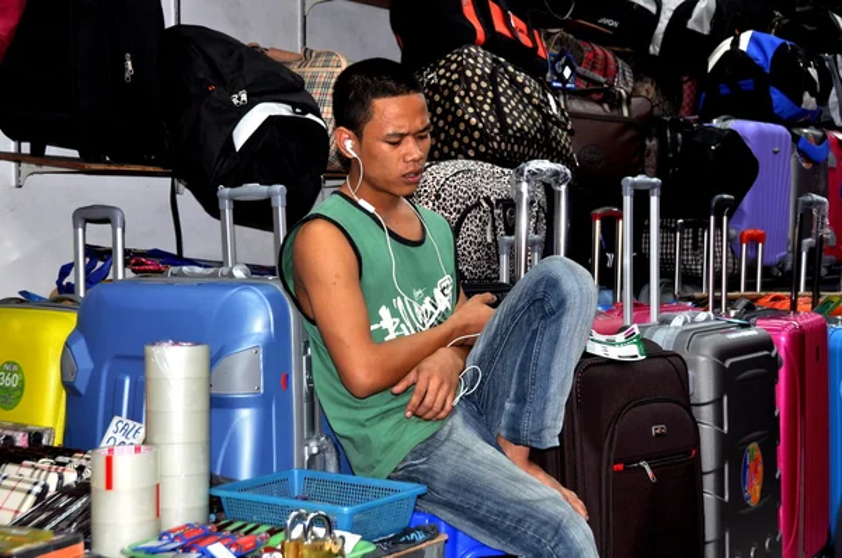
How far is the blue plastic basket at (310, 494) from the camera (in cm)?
305.5
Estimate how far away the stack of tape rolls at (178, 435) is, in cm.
299.2
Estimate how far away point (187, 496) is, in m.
2.985
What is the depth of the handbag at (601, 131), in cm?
508.5
